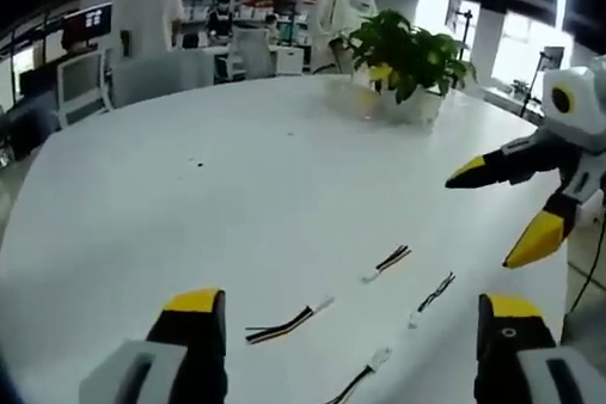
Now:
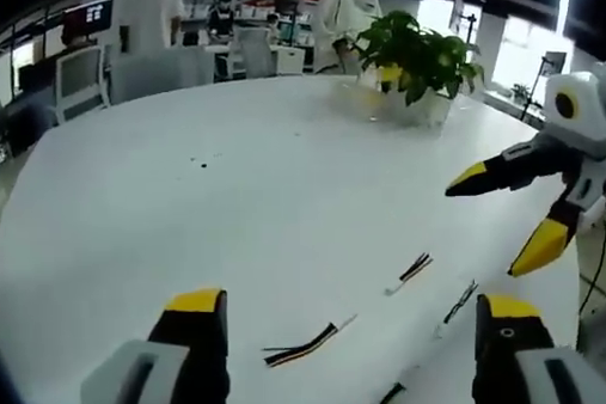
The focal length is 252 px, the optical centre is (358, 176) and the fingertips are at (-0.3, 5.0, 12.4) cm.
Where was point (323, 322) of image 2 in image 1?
[301, 305]
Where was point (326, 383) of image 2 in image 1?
[301, 360]
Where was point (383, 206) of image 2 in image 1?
[369, 200]
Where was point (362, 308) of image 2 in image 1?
[338, 292]
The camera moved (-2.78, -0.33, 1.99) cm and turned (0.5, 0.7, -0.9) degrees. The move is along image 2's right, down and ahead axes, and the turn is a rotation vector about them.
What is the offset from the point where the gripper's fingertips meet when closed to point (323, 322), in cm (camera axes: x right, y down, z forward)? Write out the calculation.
Match in image 1: (301, 305)
Lens distortion: too large to triangulate
Estimated depth ≈ 19.4 cm
Right of the camera ≈ -3.1 cm
Down from the camera ≈ 12.8 cm
From the fingertips = (right, down, depth) − fingertips = (-3.1, 12.8, 19.4) − (-0.3, 5.0, 12.4) = (-2.8, 7.8, 7.0) cm
Is that point where the fingertips would close? no
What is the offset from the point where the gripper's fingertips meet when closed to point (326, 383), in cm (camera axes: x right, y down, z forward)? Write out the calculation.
Match in image 1: (301, 360)
Lens distortion: too large to triangulate
Estimated depth ≈ 14.4 cm
Right of the camera ≈ -2.4 cm
Down from the camera ≈ 15.8 cm
From the fingertips = (right, down, depth) − fingertips = (-2.4, 15.8, 14.4) − (-0.3, 5.0, 12.4) = (-2.1, 10.8, 2.0) cm
Is that point where the fingertips would close? no
